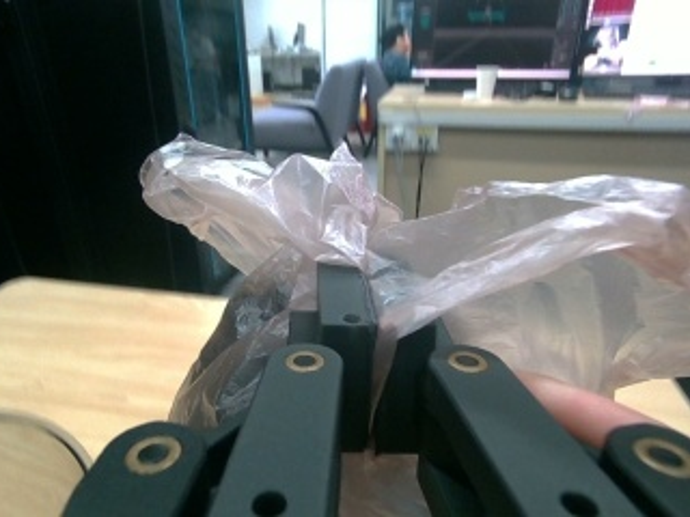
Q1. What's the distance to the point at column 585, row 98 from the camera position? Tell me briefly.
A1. 1.55 metres.

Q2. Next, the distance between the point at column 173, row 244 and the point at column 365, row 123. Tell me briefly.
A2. roughly 2.64 metres

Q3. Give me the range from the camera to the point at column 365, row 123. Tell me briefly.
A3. About 3.84 metres from the camera.

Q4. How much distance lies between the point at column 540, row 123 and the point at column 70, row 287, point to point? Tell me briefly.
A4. Looks like 1.34 metres.

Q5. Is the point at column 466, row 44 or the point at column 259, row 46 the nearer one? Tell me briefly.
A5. The point at column 466, row 44 is closest.

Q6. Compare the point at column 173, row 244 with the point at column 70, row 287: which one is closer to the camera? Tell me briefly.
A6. The point at column 70, row 287 is the nearer one.

